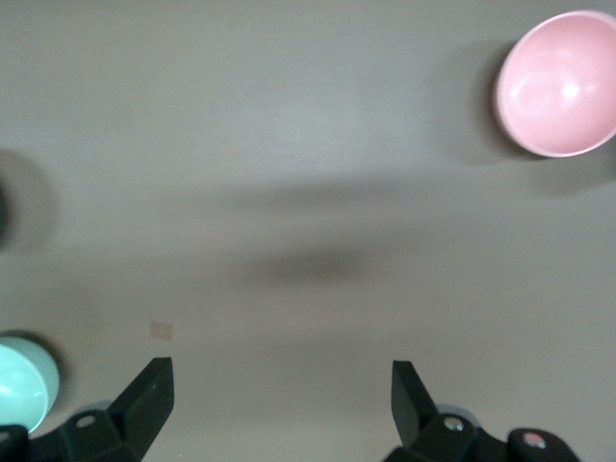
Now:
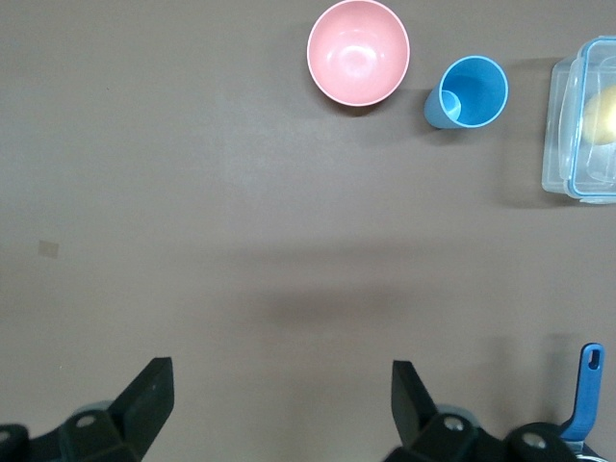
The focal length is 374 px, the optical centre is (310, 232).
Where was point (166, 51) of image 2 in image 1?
[298, 90]
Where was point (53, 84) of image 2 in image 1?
[159, 139]
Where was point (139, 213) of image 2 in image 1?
[267, 287]
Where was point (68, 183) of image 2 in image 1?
[182, 256]
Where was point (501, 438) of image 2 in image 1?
on the gripper
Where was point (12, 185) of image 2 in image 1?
[116, 260]
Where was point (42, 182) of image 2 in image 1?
[151, 256]
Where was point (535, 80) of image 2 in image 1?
out of view
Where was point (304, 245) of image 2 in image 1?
[467, 317]
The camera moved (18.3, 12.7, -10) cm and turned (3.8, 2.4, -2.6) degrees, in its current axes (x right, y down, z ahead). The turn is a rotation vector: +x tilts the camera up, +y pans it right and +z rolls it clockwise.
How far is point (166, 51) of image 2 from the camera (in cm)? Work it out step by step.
In image 1: (298, 90)
Lens distortion: small
With the camera's turn undone = (298, 90) rotated by (-3.8, -2.4, 2.6) degrees = (289, 117)
Disparity in x = 289 - 166 = 123 px
Pixels from centre = 289 - 310 = -21 px
Depth = (focal length * move right - pixels from centre * move ahead) / disparity = (374 * 18.3 - (-21) * (-10)) / 123 = (6844.2 - 210) / 123 = 6634.2 / 123 = 53.9 cm
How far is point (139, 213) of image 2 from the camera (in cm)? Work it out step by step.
In image 1: (267, 287)
Lens distortion: small
With the camera's turn undone = (267, 287) rotated by (-3.8, -2.4, 2.6) degrees = (247, 311)
Disparity in x = 247 - 139 = 108 px
Pixels from centre = 247 - 310 = -63 px
Depth = (focal length * move right - pixels from centre * move ahead) / disparity = (374 * 18.3 - (-63) * (-10)) / 108 = (6844.2 - 630) / 108 = 6214.2 / 108 = 57.5 cm
